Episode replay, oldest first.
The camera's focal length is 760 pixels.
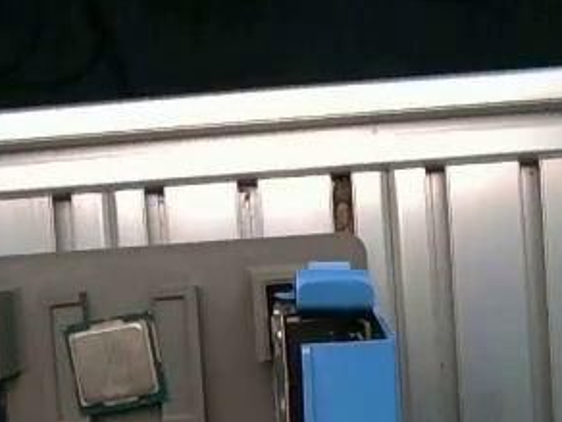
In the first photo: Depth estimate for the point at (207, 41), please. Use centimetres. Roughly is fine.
Around 117 cm.

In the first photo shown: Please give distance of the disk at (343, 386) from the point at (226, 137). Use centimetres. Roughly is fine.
My estimate is 19 cm.

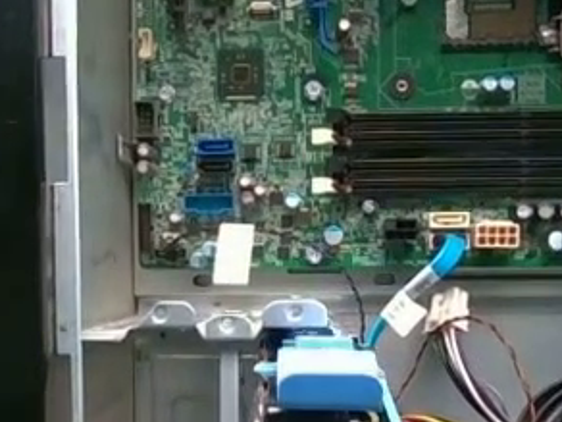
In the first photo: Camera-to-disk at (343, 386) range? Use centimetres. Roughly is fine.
Approximately 16 cm.

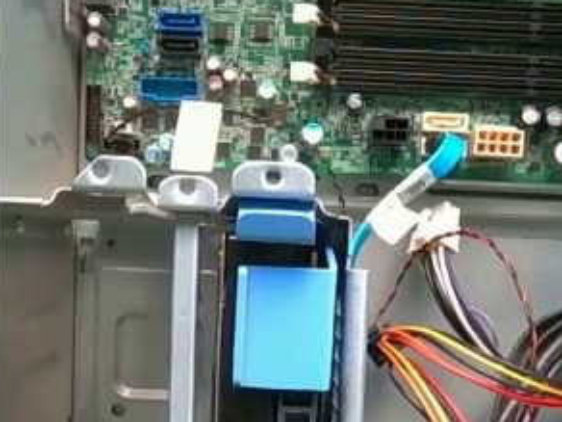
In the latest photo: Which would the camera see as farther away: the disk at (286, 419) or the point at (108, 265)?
The point at (108, 265) is further away.

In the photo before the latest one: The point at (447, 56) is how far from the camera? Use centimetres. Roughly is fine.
Its depth is about 34 cm.

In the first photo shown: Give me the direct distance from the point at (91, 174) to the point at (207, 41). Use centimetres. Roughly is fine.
The distance is about 87 cm.

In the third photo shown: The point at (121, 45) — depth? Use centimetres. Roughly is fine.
Around 30 cm.

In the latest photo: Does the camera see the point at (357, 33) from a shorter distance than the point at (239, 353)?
Nope

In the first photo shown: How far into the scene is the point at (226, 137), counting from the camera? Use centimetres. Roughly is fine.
It's 33 cm away.

